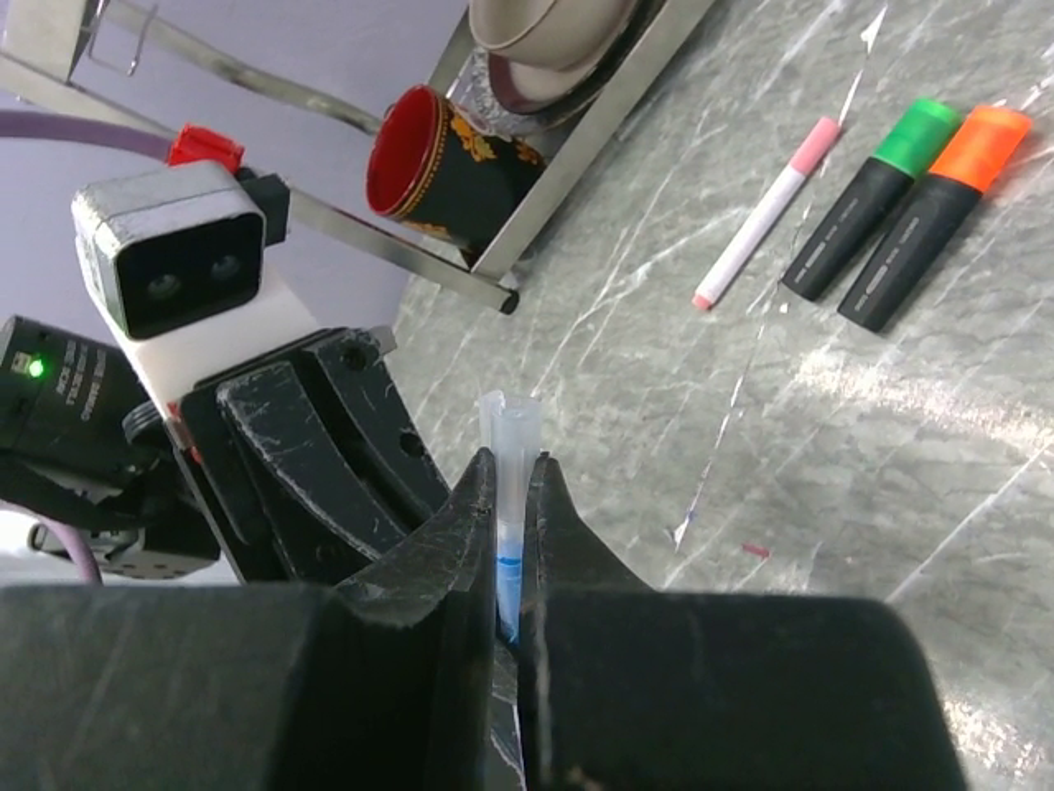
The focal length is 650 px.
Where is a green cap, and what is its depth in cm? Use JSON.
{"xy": [921, 129], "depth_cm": 30.0}
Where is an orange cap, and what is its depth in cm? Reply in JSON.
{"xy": [988, 140], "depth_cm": 27.5}
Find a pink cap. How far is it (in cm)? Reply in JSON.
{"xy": [817, 145], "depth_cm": 35.2}
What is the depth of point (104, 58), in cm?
58.6
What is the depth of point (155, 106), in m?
0.62
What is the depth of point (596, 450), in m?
0.44
